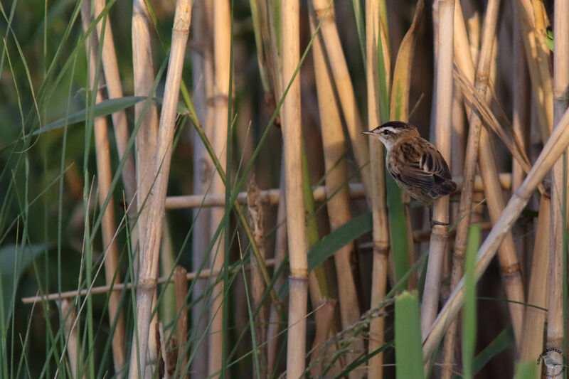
Let me know whether the green grass blade at [408, 337] exceeds 0.044 meters in width. True or false? -> False.
what is distance of the green grass blade at [408, 337] to the camera
In m, please. A rough figure will do. -> About 0.77 meters.
